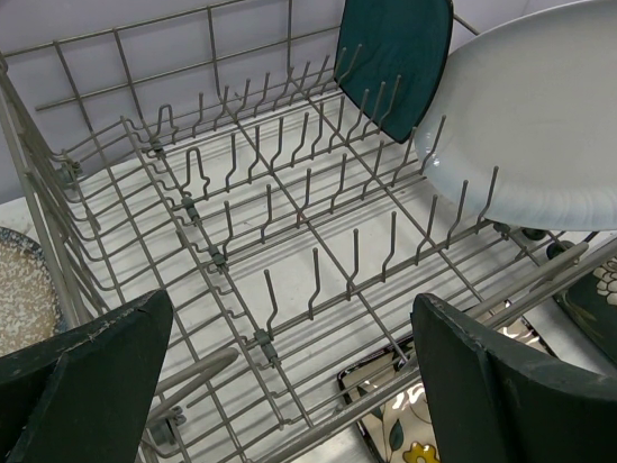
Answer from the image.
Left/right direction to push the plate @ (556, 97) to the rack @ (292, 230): left.
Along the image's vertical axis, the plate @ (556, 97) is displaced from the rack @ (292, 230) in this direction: up.
